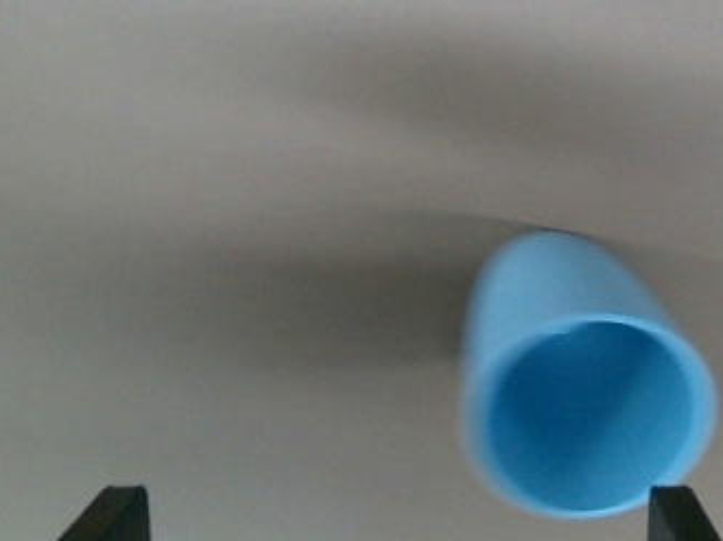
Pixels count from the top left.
The image puts the spot at pixel (376, 354) at a depth of 38.8 centimetres.
The image puts the spot at pixel (553, 182) at a depth of 34.6 centimetres.
Going straight from the spot at pixel (186, 57) to the spot at pixel (105, 385) covers 15.7 centimetres.
From the viewpoint of this photo, the spot at pixel (232, 465) is 41.8 centimetres away.
The vector from the spot at pixel (193, 317) to the spot at pixel (12, 114) has a length of 11.2 centimetres.
Between the spot at pixel (12, 114) and the spot at pixel (105, 385), the one closer to the camera is the spot at pixel (12, 114).
The camera is separated from the spot at pixel (186, 57) by 33.5 centimetres.
The estimated distance from the spot at pixel (232, 465) to the spot at pixel (553, 182) is 20.2 centimetres.
